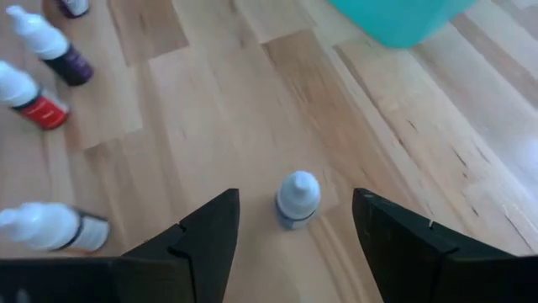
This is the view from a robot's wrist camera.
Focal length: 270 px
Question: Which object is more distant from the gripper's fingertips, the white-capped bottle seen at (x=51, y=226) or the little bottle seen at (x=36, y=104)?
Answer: the little bottle

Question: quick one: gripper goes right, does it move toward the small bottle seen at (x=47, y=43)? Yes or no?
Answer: no

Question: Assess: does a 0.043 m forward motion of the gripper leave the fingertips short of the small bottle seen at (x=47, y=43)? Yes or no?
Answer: yes

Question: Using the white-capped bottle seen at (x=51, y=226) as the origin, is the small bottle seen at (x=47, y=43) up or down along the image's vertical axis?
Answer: up

